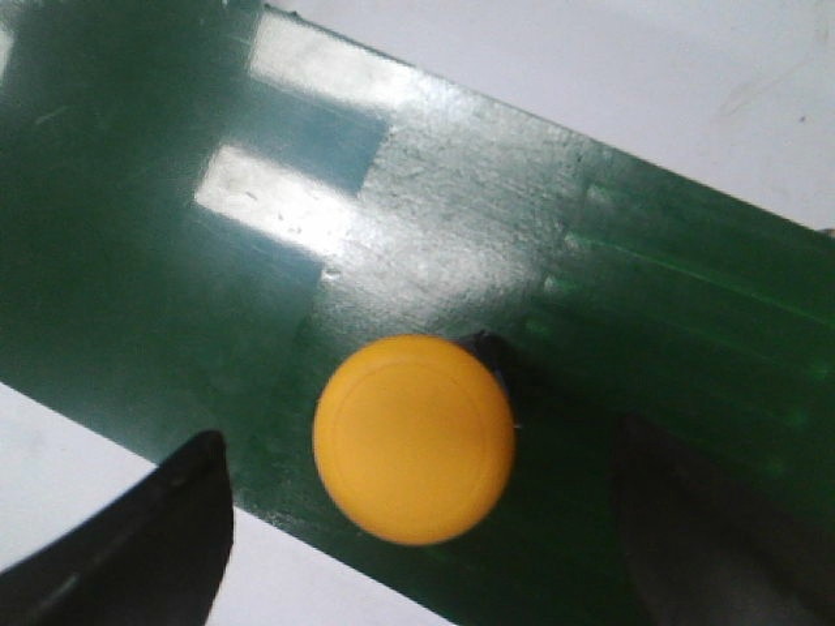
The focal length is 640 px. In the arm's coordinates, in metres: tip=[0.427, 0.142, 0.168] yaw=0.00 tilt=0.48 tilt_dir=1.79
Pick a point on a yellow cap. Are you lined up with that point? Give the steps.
Yellow cap: at (414, 437)
Going straight down, the gripper lands at: (430, 474)
Error right in the image ≈ 0.000 m
Error up in the image ≈ 0.008 m
Image right, in the arm's axes = (cos(yaw), sin(yaw)) = (cos(0.00), sin(0.00)) = (1.000, 0.000)
Image up, in the arm's axes = (-sin(yaw), cos(yaw)) = (0.000, 1.000)
Move = error right × image right + error up × image up = 0.000 × (1.000, 0.000) + 0.008 × (0.000, 1.000) = (0.000, 0.008) m
New position = tip + move = (0.427, 0.142) + (0.000, 0.008) = (0.427, 0.150) m
Distance to move = √(0.000² + 0.008²) = 0.008 m
Lined up (within 0.02 m)? 0.008 < 0.02, so yes
